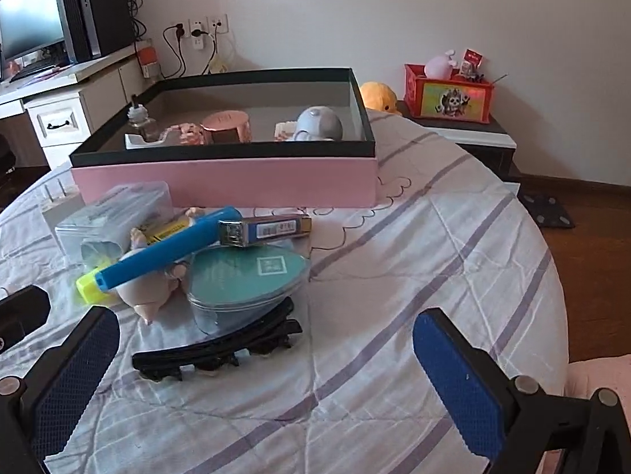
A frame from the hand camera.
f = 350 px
The teal lid: how long? Use cm.
=> 6.5 centimetres.
which is deeper the red crate or the teal lid
=> The red crate.
Pick the nearer of the yellow plush and the blue tube.
=> The blue tube.
